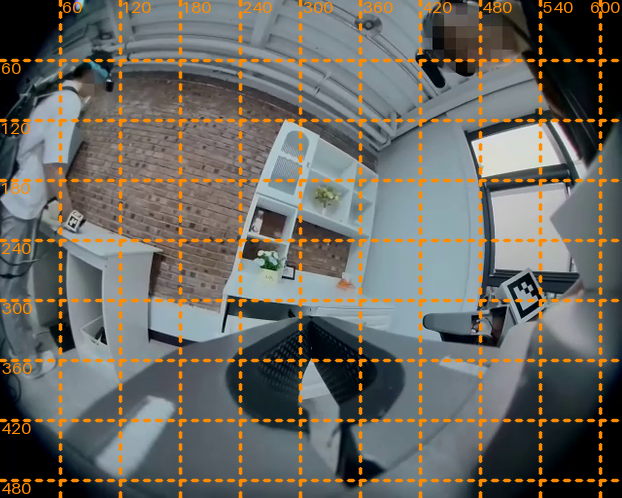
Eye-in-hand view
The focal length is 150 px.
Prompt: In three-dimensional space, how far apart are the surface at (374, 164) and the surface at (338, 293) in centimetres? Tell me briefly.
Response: Around 181.6 cm.

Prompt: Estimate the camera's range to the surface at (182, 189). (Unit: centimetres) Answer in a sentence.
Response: The surface at (182, 189) sits about 87.4 cm away.

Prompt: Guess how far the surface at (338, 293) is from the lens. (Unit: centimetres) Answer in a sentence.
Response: I'd estimate 102.4 cm.

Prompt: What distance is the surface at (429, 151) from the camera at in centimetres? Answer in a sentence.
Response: The camera is 113.8 cm from the surface at (429, 151).

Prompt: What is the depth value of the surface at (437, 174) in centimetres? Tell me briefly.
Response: Estimated at 104.5 cm.

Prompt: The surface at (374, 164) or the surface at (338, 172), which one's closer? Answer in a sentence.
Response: That would be the surface at (338, 172).

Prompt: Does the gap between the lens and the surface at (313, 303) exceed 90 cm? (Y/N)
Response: N

